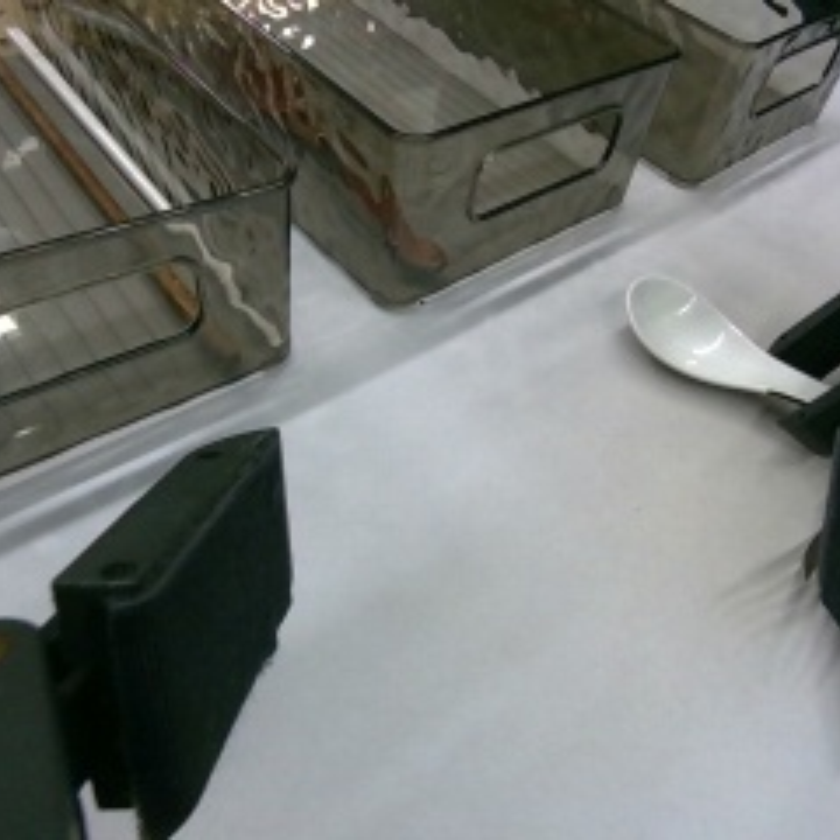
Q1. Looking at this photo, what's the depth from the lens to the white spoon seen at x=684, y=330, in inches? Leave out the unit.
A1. 12.0

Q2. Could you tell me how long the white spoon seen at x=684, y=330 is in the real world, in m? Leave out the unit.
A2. 0.068

